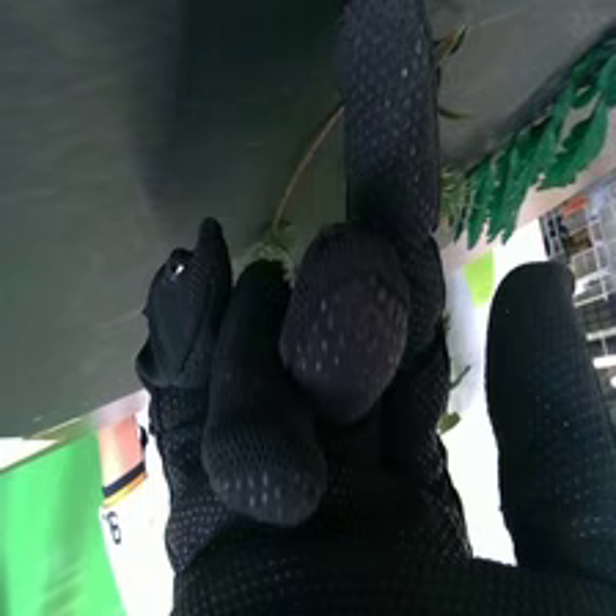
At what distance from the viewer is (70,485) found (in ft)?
3.741

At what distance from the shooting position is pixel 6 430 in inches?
8.82

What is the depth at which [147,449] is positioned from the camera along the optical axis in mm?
737

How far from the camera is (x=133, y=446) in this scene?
0.693 m

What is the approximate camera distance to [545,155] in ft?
0.507

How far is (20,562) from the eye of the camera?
3.487 feet
